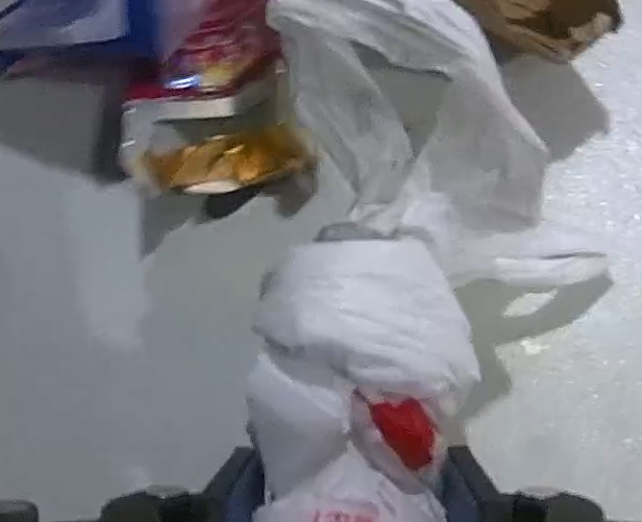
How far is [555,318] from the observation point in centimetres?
18.2

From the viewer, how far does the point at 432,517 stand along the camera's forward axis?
0.11m

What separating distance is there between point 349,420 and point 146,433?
4.12 inches

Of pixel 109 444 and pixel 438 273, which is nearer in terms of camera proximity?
pixel 438 273

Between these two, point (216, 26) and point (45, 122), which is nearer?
point (216, 26)

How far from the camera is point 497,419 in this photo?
0.578 feet

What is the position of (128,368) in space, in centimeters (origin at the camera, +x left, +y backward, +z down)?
(5.9, -21.2, 3.3)

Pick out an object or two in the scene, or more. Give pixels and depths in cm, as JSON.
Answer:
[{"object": "foil wrapper", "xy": [213, 101], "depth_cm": 21.2}, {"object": "knotted white bag", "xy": [362, 351], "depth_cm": 11.7}]

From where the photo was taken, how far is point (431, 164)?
13.9 cm

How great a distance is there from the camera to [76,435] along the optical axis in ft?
0.68

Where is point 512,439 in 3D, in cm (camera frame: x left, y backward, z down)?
(-4.8, -17.3, 4.5)

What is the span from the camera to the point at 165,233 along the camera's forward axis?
22.8cm

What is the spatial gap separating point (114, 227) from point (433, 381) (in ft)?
0.49

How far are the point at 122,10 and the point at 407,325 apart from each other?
0.467 ft

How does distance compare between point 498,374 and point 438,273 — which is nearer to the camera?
point 438,273

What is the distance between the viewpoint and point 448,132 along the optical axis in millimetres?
136

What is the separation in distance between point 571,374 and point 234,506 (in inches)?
4.16

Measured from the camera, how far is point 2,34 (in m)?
0.25
